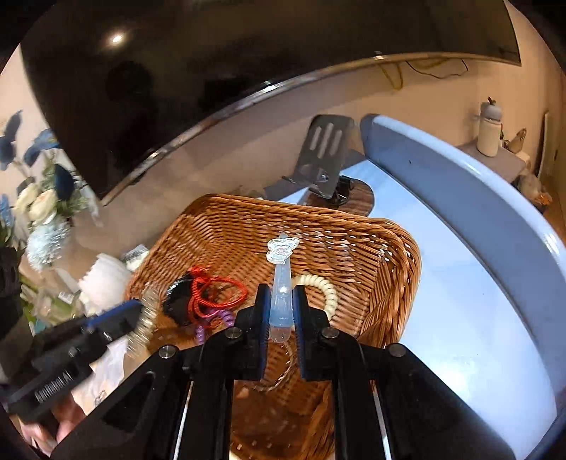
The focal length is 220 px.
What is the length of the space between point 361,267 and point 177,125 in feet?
0.717

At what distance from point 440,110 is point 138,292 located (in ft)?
2.135

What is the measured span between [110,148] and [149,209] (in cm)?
18.7

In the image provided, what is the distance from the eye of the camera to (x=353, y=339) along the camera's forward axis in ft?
0.241

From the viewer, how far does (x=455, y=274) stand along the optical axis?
15.8 centimetres

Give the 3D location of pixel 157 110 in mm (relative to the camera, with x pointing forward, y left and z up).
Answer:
(162, 122, 123)

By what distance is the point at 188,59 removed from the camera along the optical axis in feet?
0.453

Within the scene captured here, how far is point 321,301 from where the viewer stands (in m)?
0.185

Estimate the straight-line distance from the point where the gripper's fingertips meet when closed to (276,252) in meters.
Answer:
0.032

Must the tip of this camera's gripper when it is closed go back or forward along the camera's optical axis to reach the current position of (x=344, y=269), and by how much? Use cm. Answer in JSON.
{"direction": "forward", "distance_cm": 5.7}

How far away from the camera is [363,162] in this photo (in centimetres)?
31.7

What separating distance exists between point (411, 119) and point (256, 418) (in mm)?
512

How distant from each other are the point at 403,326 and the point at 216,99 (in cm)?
23.5

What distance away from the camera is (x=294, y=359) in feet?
0.506

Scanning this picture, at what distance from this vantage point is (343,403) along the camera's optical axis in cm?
4.5

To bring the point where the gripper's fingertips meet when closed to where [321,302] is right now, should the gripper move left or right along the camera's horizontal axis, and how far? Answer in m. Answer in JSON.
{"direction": "right", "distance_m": 0.034}

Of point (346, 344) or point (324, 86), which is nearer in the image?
point (346, 344)

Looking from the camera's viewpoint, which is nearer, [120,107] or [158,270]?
[120,107]

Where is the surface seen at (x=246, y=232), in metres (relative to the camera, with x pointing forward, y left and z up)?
(0.257, 0.043, 0.004)

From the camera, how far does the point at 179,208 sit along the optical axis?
35.6cm

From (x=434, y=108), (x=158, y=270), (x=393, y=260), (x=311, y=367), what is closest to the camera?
(x=311, y=367)

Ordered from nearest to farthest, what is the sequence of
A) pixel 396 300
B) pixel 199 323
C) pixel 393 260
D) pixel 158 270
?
1. pixel 396 300
2. pixel 393 260
3. pixel 199 323
4. pixel 158 270

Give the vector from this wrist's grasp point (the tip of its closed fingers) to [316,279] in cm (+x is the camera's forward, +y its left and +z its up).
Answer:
(5.6, -2.9, -0.1)

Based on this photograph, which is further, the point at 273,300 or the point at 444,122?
the point at 444,122

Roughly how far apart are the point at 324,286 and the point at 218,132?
0.264 metres

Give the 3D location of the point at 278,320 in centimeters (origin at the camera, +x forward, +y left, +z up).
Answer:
(11.6, 0.2, -4.7)

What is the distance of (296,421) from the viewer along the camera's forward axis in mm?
120
